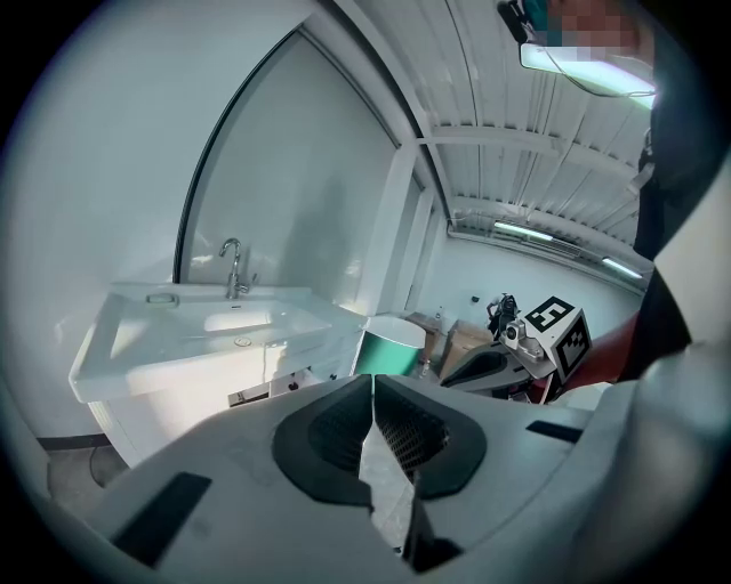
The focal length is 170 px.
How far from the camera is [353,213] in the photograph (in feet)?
4.591

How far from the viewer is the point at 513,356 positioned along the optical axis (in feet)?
0.595

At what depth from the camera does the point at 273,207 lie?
0.818 metres

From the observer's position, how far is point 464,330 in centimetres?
213.6

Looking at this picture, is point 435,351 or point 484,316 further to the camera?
point 484,316

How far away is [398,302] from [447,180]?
2152 millimetres

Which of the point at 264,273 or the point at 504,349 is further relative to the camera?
the point at 264,273

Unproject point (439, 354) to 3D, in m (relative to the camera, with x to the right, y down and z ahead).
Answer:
(1.078, 0.964, 2.435)

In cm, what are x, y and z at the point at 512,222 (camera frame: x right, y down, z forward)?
(279.1, -132.8, 264.8)

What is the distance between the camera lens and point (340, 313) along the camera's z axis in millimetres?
864

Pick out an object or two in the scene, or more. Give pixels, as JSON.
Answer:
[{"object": "sink", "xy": [207, 325]}]

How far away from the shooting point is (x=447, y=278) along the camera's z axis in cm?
413.0

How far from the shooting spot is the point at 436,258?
11.949 ft

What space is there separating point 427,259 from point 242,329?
3198mm

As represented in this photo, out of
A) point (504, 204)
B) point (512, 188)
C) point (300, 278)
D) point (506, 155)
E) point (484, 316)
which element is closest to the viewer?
point (300, 278)

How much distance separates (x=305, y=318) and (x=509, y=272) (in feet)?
15.576

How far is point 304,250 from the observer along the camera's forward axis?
1088mm

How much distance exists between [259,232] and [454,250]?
14.252 ft
